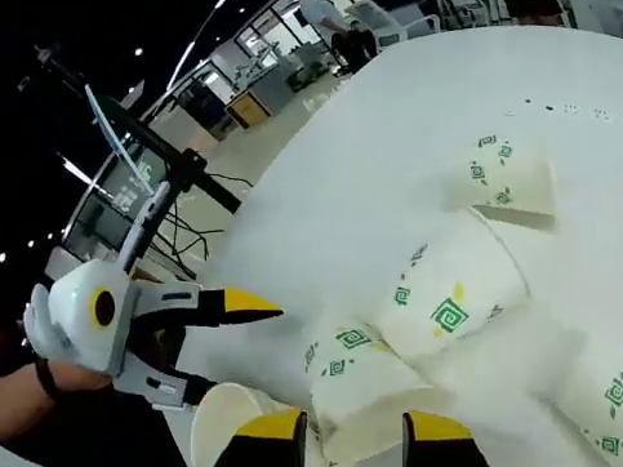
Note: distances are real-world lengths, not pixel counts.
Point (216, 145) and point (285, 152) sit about 5350mm from each other.
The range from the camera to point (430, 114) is 318mm.
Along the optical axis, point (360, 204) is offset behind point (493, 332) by 158mm.
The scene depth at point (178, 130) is 4720mm.
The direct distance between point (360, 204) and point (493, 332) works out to 192mm.
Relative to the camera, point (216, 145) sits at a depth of 5215mm.
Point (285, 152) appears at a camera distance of 550mm.
